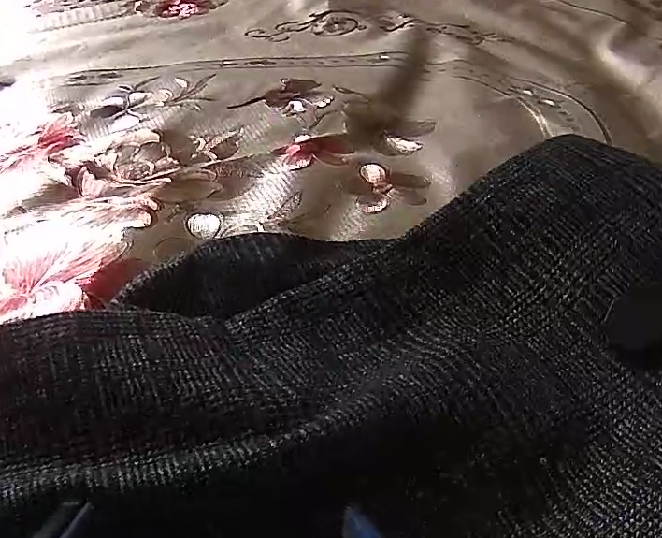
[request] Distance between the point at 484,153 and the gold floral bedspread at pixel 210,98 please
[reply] 165 millimeters
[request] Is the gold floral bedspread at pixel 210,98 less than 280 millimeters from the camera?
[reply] nope
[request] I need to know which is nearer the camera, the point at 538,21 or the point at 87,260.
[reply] the point at 87,260
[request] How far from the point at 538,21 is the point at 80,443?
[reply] 502 millimeters
